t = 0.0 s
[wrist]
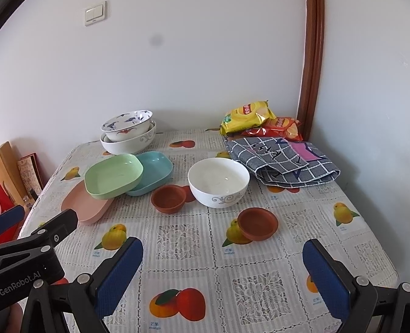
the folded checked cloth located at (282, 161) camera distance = 46.1 cm
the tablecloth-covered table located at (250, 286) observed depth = 23.6 cm
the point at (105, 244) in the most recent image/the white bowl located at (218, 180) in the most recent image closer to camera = The point at (105, 244) in the most recent image
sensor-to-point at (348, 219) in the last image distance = 31.7 cm
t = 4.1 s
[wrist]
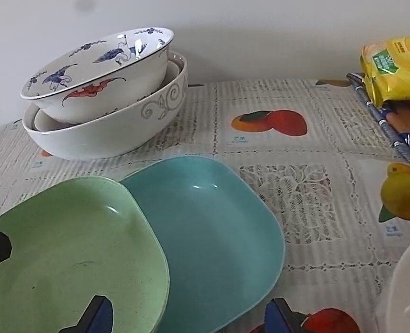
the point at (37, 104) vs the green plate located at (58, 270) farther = The point at (37, 104)
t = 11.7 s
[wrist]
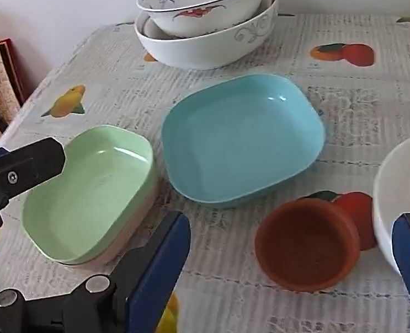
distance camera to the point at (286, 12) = 49.7 cm
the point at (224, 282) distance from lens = 24.9 cm
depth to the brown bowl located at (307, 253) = 23.3 cm
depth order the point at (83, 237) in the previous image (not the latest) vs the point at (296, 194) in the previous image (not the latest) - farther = The point at (296, 194) in the previous image (not the latest)
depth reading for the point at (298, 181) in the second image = 24.5 cm
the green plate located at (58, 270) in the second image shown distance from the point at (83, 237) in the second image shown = 3.0 cm
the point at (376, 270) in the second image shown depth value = 17.5 cm
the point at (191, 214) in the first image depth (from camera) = 36.8 cm
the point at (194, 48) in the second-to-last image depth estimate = 39.9 cm
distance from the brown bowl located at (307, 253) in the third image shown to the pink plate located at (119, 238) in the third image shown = 14.7 cm
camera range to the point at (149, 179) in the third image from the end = 45.7 cm
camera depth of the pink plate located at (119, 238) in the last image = 26.7 cm
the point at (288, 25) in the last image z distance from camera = 46.3 cm
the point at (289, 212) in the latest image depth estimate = 24.2 cm
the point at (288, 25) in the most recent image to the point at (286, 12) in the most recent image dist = 5.2 cm
